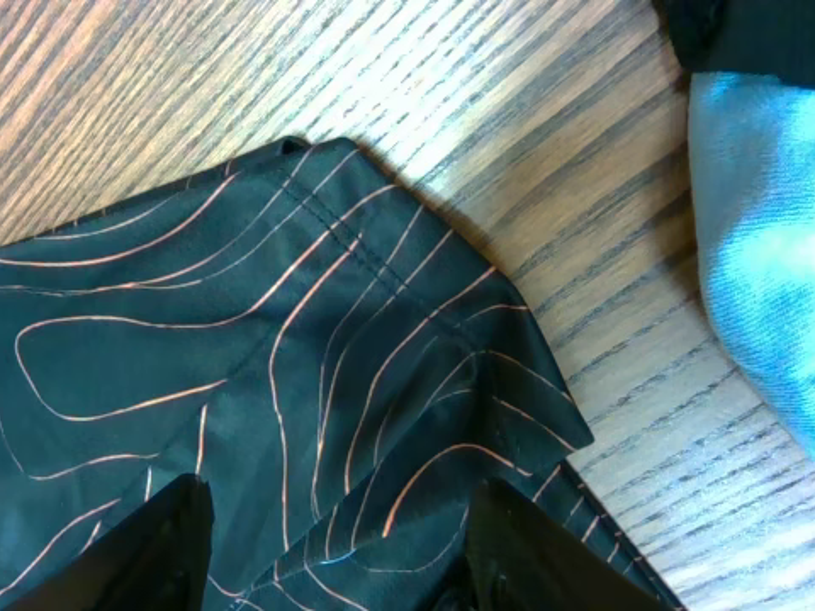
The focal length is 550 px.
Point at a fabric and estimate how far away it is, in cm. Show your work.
Pixel: (786, 141)
Endpoints: (787, 87), (787, 423)
Apparent size = 423 - 87 = 336 px
True size ≈ 6.4 cm
Distance = focal length × true size / apparent size = 550 × 6.4 / 336 = 10.5 cm
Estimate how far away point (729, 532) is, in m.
0.14
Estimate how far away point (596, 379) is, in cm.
13.5
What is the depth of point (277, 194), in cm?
13.7
